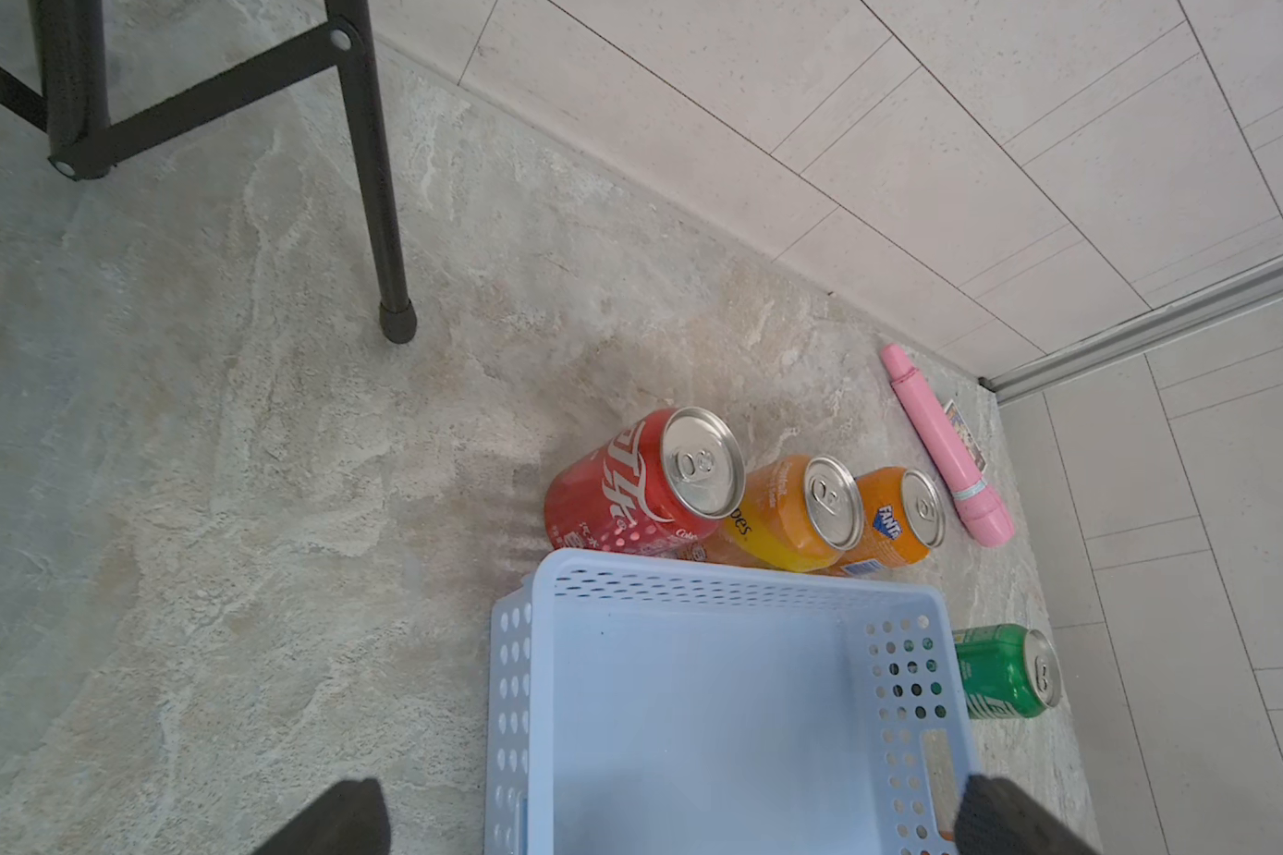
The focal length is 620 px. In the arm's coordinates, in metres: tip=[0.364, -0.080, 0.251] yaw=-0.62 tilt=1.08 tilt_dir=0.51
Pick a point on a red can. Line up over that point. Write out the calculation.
Red can: pixel (649, 494)
Going straight down, the gripper lands at: (325, 784)
Offset right in the image ≈ 0.091 m
Offset up in the image ≈ 0.112 m
Image right, in the arm's axes = (cos(yaw), sin(yaw)) = (cos(-0.62), sin(-0.62)) = (0.814, -0.581)
Image up, in the arm's axes = (-sin(yaw), cos(yaw)) = (0.581, 0.814)
Move = offset right × image right + offset up × image up = 0.091 × (0.814, -0.581) + 0.112 × (0.581, 0.814) = (0.139, 0.038) m
Target = tip + move = (0.364, -0.080) + (0.139, 0.038) = (0.503, -0.042) m
Distance to move = √(0.139² + 0.038²) = 0.144 m
Lined up before the move (within 0.02 m)? 0.144 ≥ 0.02, so no
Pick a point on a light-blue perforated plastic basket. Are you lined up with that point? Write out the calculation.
Light-blue perforated plastic basket: pixel (729, 745)
Going straight down, the gripper lands at: (325, 784)
Offset right in the image ≈ 0.229 m
Offset up in the image ≈ 0.017 m
Image right, in the arm's axes = (cos(yaw), sin(yaw)) = (cos(-0.62), sin(-0.62)) = (0.814, -0.581)
Image up, in the arm's axes = (-sin(yaw), cos(yaw)) = (0.581, 0.814)
Move = offset right × image right + offset up × image up = 0.229 × (0.814, -0.581) + 0.017 × (0.581, 0.814) = (0.196, -0.119) m
Target = tip + move = (0.364, -0.080) + (0.196, -0.119) = (0.560, -0.199) m
Distance to move = √(0.196² + (-0.119)²) = 0.229 m
Lined up (within 0.02 m)? 0.229 ≥ 0.02, so no
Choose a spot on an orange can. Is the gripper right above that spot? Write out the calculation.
Orange can: pixel (901, 498)
Going straight down, the gripper lands at: (325, 784)
Offset right in the image ≈ 0.281 m
Offset up in the image ≈ 0.152 m
Image right, in the arm's axes = (cos(yaw), sin(yaw)) = (cos(-0.62), sin(-0.62)) = (0.814, -0.581)
Image up, in the arm's axes = (-sin(yaw), cos(yaw)) = (0.581, 0.814)
Move = offset right × image right + offset up × image up = 0.281 × (0.814, -0.581) + 0.152 × (0.581, 0.814) = (0.317, -0.040) m
Target = tip + move = (0.364, -0.080) + (0.317, -0.040) = (0.681, -0.120) m
Distance to move = √(0.317² + (-0.040)²) = 0.320 m
Lined up (within 0.02 m)? 0.320 ≥ 0.02, so no
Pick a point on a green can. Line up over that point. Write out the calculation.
Green can: pixel (1007, 656)
Going straight down, the gripper lands at: (325, 784)
Offset right in the image ≈ 0.410 m
Offset up in the image ≈ 0.073 m
Image right, in the arm's axes = (cos(yaw), sin(yaw)) = (cos(-0.62), sin(-0.62)) = (0.814, -0.581)
Image up, in the arm's axes = (-sin(yaw), cos(yaw)) = (0.581, 0.814)
Move = offset right × image right + offset up × image up = 0.410 × (0.814, -0.581) + 0.073 × (0.581, 0.814) = (0.376, -0.179) m
Target = tip + move = (0.364, -0.080) + (0.376, -0.179) = (0.740, -0.259) m
Distance to move = √(0.376² + (-0.179)²) = 0.416 m
Lined up before the move (within 0.02 m)? 0.416 ≥ 0.02, so no
